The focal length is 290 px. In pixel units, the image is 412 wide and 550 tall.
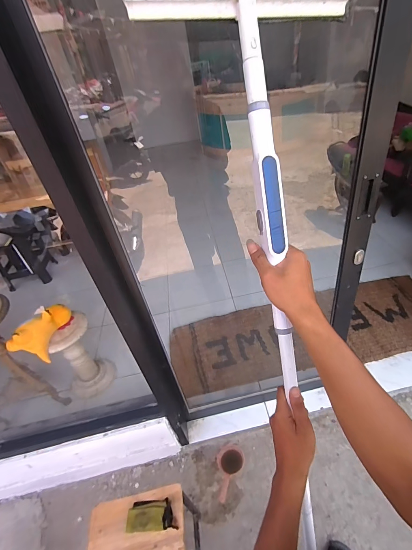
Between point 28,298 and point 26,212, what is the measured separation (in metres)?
0.660

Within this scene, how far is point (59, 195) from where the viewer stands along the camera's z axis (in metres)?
0.657

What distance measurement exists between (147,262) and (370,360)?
202.4cm

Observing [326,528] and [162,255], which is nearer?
[326,528]

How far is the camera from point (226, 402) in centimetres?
152.8

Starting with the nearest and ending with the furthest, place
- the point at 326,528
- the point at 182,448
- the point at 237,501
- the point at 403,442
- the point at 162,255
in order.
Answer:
1. the point at 403,442
2. the point at 326,528
3. the point at 237,501
4. the point at 182,448
5. the point at 162,255

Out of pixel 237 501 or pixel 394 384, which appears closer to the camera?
pixel 237 501

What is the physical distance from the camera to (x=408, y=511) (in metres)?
0.301

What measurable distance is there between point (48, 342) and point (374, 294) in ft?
6.560

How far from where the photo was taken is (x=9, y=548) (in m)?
1.282

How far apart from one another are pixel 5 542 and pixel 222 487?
93.0 cm

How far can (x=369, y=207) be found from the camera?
2.879 ft

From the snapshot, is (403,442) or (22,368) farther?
(22,368)

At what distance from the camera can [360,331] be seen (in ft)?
5.577

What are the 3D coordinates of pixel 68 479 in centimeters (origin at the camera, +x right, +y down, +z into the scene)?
(-62.4, 94.4, 138.8)

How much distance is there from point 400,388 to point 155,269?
78.82 inches

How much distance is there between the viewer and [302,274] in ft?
1.260

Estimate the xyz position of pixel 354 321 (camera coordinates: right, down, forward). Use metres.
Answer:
(0.949, 0.297, 1.745)

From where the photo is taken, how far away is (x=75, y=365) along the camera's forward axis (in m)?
1.676

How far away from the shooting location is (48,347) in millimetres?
1470

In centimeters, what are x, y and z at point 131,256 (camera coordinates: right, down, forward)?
(-64.1, -16.4, 263.0)

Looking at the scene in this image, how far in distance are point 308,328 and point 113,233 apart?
26.01 inches

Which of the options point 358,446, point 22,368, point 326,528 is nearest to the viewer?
point 358,446
